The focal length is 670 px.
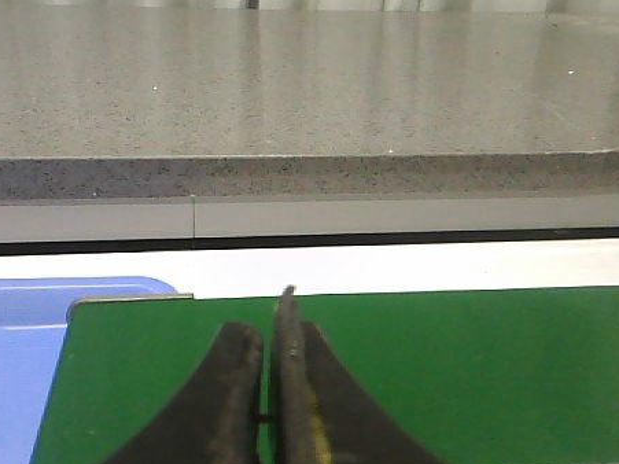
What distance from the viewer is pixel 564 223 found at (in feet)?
2.179

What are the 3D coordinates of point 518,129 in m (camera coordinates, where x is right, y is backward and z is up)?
(0.203, -0.670, 0.100)

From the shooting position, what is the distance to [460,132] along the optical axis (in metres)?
0.658

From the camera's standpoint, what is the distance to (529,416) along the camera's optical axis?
364mm

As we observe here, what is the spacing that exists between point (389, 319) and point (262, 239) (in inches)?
8.93

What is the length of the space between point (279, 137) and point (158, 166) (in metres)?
0.119

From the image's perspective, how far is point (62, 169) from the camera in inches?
22.06

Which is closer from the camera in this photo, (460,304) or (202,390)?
(202,390)

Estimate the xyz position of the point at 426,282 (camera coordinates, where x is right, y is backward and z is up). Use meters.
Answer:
(0.101, -0.592, -0.043)

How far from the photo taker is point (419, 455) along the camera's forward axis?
77 mm

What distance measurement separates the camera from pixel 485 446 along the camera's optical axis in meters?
0.345

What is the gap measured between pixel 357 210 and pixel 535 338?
23.8 centimetres

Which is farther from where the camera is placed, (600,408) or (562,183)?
(562,183)

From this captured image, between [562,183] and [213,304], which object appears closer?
[213,304]

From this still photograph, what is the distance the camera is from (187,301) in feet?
1.429

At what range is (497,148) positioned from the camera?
620mm

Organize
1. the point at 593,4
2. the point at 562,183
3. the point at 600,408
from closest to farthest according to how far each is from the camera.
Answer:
the point at 600,408 → the point at 562,183 → the point at 593,4

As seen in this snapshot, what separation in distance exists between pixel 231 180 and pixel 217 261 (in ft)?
0.250

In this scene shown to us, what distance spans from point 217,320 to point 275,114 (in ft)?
1.031

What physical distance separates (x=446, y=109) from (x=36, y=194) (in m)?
0.420

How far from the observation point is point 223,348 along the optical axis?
0.345 feet

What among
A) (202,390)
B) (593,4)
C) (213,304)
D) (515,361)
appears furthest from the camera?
(593,4)

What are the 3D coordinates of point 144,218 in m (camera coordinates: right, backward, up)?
(-0.149, -0.600, 0.012)
